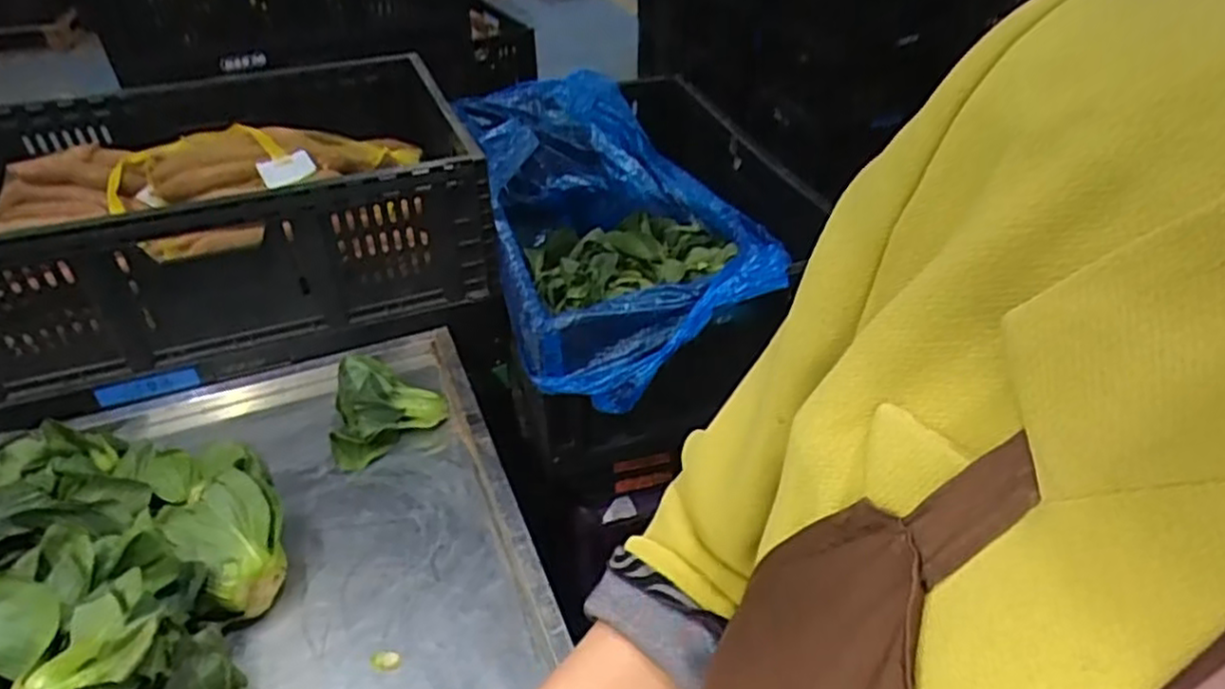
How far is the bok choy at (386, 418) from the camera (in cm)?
77.1
